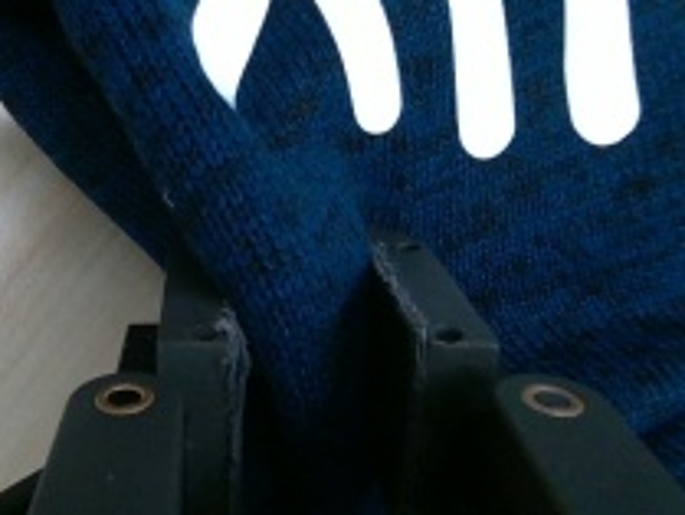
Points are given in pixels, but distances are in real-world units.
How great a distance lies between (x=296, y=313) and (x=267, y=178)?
0.02 meters

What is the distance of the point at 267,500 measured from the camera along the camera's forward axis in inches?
3.60

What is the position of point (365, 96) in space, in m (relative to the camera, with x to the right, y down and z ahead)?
(0.003, -0.026, 0.118)

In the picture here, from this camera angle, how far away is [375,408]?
0.09m

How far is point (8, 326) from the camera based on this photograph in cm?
11.6

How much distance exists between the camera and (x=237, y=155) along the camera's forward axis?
0.278ft

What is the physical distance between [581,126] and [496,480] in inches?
3.91

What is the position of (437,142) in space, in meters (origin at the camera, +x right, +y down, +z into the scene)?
(0.016, -0.020, 0.130)

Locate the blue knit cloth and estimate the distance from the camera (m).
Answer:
(522,178), 0.143 m

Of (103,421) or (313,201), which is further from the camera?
(313,201)

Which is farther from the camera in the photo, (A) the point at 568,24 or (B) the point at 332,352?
(A) the point at 568,24

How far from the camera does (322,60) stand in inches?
4.39

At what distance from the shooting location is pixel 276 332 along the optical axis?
0.09m

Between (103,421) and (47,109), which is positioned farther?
(47,109)

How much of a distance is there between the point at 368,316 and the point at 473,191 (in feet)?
0.16

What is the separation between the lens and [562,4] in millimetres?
150

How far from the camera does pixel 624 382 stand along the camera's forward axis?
0.468 feet
